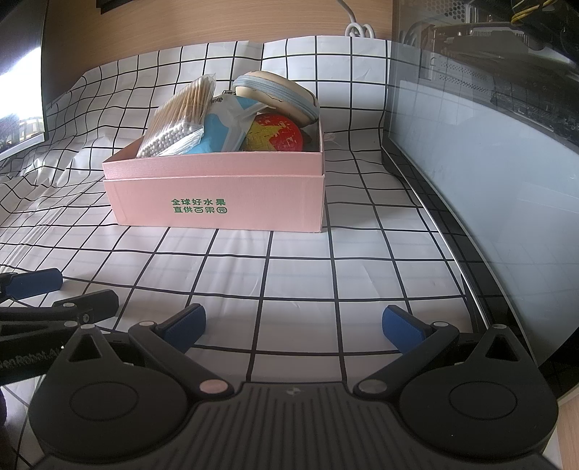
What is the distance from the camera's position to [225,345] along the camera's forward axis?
14.5 cm

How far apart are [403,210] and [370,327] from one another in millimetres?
145

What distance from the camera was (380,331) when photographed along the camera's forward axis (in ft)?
0.501

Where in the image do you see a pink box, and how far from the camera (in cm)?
(221,197), 20.8 cm

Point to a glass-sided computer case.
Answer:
(489,163)

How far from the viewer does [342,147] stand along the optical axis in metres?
0.371

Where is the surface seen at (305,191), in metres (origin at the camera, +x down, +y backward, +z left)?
(-0.042, -0.201, -0.007)

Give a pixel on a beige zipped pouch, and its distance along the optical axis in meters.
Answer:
(279, 96), 0.237 meters

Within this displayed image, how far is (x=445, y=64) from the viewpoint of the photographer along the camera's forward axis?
0.517ft

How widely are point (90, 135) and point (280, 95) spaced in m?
0.361

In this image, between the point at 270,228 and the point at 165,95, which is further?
the point at 165,95

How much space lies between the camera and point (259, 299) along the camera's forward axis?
0.565 feet

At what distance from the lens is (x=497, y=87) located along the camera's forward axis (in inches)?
4.07

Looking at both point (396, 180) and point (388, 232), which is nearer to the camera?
point (388, 232)

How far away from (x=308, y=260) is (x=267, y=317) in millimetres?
59

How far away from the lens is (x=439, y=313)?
161 mm

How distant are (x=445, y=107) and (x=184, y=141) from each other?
0.215 meters

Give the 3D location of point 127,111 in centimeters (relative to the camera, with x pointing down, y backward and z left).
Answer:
(-22.5, -34.5, 27.9)

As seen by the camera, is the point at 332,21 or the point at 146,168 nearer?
the point at 146,168

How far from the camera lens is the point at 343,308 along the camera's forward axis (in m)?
0.167
